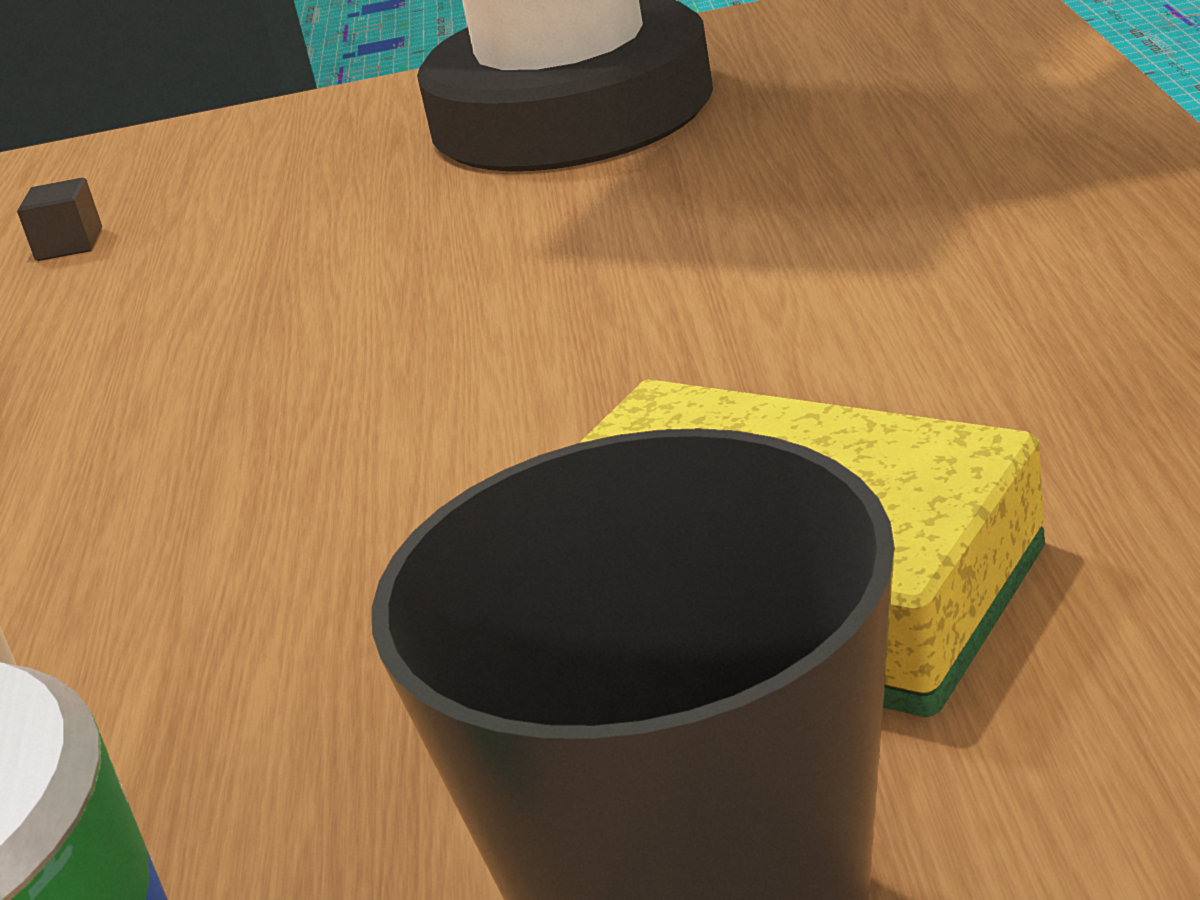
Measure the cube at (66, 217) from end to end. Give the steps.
Physical size ≈ 3.1 cm
Edge pixels: (22, 226), (97, 212)
Size in pixels = √((97 − 22)² + (226 − 212)²) = 76 px
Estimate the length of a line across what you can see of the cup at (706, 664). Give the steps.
Physical size ≈ 8.4 cm
Edge pixels: (383, 664), (885, 664)
Size in pixels = 885 − 383 = 502 px
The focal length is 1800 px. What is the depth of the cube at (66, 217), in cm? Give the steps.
Distance from the camera = focal length × physical size / size in pixels = 1800 × 3.1 / 76 = 73.4 cm
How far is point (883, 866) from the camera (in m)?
0.366
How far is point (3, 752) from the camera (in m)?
0.265
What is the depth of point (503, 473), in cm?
34.8
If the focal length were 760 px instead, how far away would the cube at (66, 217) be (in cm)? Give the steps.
Distance from the camera = focal length × physical size / size in pixels = 760 × 3.1 / 76 = 31.0 cm
